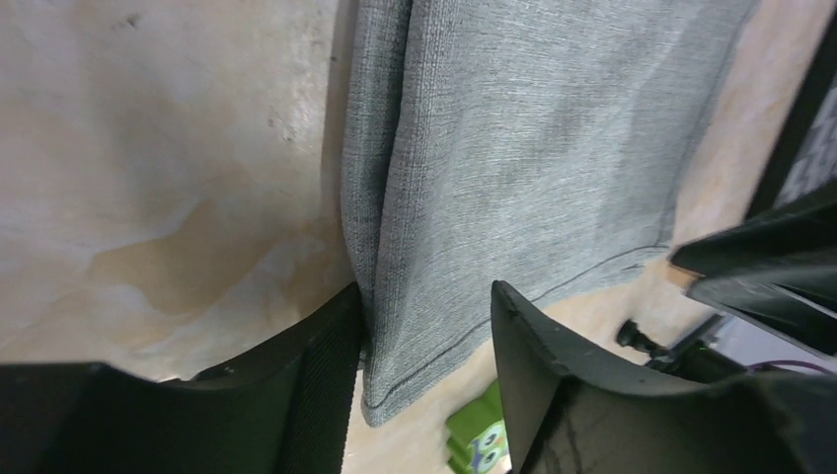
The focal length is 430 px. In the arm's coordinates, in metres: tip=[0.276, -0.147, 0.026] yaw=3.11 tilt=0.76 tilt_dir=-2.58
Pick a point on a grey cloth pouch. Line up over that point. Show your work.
Grey cloth pouch: pixel (530, 104)
Spot straight below the gripper: (420, 288)
Offset right in the picture ~ 0.057 m
Offset up in the picture ~ 0.057 m
Picture right, in the arm's axes = (cos(yaw), sin(yaw)) = (cos(3.11), sin(3.11)) = (-1.000, 0.032)
Picture up, in the arm's axes = (-sin(yaw), cos(yaw)) = (-0.032, -1.000)
Move = offset right * picture right + offset up * picture up = 0.057 * (-1.000, 0.032) + 0.057 * (-0.032, -1.000) = (-0.059, -0.055) m
New position = tip + move = (0.276, -0.147) + (-0.059, -0.055) = (0.217, -0.202) m
Distance to move = sqrt((-0.059)**2 + (-0.055)**2) = 0.081 m
Lined up already (within 0.02 m)? 0.081 >= 0.02, so no
